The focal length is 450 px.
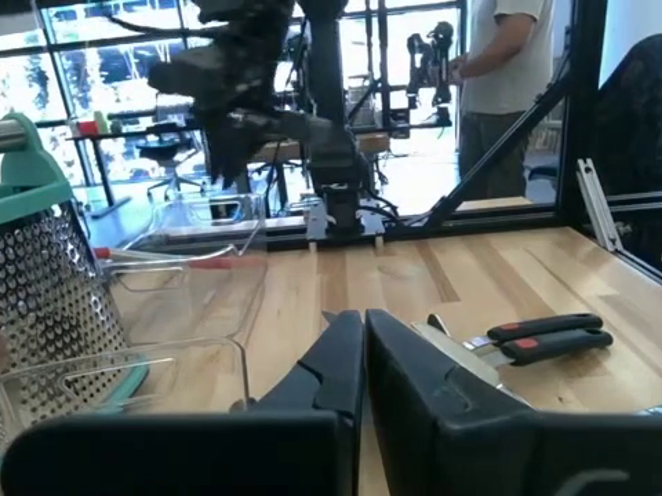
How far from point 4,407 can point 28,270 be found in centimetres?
9.7

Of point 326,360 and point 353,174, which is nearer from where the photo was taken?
point 326,360

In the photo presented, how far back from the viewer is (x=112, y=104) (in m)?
4.025

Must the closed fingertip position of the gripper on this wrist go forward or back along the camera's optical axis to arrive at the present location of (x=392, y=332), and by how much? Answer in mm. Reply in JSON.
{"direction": "back", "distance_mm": 21}

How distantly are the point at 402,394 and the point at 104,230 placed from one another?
3.902m

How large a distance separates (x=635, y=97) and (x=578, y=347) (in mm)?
1864

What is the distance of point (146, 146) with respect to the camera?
4.010 metres

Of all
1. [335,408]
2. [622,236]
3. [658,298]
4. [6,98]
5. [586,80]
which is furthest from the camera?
[6,98]

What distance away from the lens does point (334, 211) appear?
0.720m

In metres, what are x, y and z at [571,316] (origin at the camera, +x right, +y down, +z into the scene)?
(0.237, 0.067, 0.440)

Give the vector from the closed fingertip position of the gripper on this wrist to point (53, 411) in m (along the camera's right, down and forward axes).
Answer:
(-0.220, 0.104, 0.222)

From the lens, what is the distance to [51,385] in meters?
0.332

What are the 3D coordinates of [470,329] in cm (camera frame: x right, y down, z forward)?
(14.7, 8.6, 47.1)

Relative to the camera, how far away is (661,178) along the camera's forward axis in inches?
71.56

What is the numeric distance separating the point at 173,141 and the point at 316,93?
12.144ft

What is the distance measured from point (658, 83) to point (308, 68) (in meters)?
1.807

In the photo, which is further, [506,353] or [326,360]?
[506,353]

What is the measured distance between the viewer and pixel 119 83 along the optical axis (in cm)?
397.7

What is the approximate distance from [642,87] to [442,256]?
67.00 inches

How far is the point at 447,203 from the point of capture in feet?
2.370

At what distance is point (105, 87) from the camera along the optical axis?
398.7cm

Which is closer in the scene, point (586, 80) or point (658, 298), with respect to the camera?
point (658, 298)

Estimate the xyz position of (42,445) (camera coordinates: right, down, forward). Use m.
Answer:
(-0.023, 0.016, 0.035)

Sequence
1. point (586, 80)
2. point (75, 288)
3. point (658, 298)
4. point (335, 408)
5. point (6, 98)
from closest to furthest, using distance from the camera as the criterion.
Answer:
1. point (335, 408)
2. point (75, 288)
3. point (658, 298)
4. point (586, 80)
5. point (6, 98)

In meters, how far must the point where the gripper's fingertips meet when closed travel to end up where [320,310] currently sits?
0.433

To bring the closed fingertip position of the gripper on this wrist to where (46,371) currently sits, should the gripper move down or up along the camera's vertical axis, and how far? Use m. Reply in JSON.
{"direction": "down", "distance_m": 0.072}

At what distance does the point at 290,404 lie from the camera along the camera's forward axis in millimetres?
61
